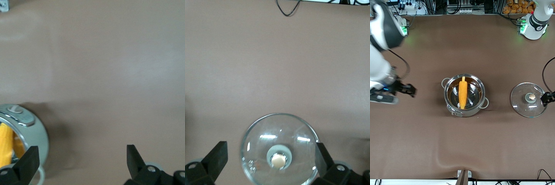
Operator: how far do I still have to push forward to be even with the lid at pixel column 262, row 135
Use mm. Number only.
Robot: 282
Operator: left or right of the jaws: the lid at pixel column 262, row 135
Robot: left
